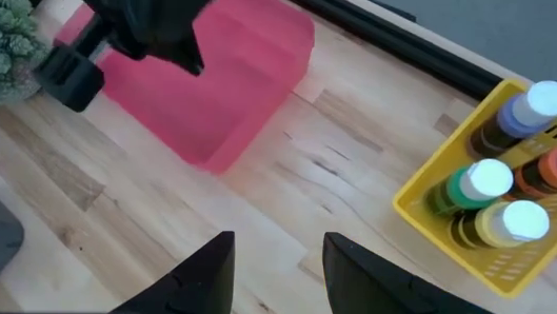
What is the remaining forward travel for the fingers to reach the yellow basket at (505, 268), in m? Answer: 0.149 metres
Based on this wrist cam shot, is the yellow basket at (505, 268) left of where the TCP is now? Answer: no
